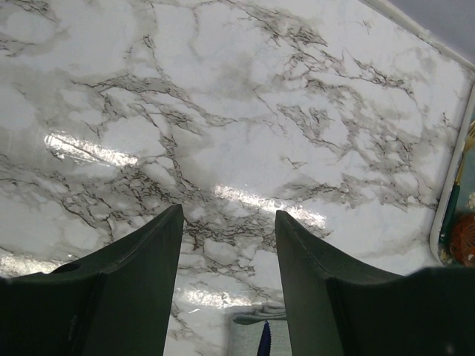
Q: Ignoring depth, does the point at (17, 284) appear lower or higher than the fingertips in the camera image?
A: lower
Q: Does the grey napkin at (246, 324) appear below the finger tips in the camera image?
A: yes
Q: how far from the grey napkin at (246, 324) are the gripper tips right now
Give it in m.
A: approximately 0.20 meters
